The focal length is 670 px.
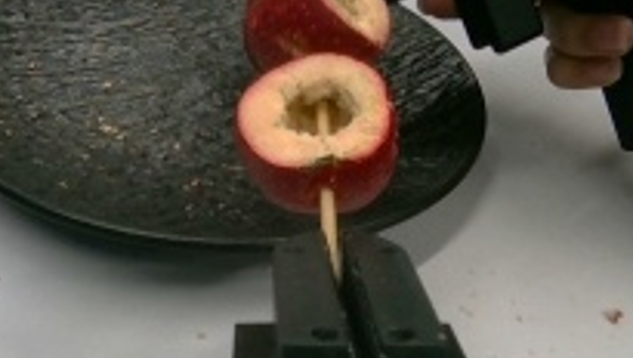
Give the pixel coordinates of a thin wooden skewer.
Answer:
[328, 208]

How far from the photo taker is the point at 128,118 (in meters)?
0.241

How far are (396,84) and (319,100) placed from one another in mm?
149

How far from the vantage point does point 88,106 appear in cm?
24.1

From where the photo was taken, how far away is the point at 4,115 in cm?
21.9

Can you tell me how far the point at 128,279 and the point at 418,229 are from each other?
0.331 ft

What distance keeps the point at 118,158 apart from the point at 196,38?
0.092 metres

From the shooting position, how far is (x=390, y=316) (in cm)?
8.3

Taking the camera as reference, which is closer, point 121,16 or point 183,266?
point 183,266

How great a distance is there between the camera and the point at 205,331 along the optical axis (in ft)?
0.603

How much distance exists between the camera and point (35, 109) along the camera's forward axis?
0.754ft

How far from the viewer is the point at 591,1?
24.1 centimetres

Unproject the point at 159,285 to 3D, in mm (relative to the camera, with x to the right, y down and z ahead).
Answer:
(-47, 32, 194)

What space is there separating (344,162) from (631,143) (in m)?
0.170

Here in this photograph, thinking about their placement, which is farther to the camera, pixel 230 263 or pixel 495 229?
pixel 495 229

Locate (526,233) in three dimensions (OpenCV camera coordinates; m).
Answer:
(0.074, 0.020, 0.244)

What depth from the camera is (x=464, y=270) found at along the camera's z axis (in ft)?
0.733

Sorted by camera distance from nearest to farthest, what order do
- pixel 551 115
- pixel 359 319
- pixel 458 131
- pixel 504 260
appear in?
1. pixel 359 319
2. pixel 504 260
3. pixel 458 131
4. pixel 551 115

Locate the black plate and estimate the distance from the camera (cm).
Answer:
[78,112], 23.6 cm
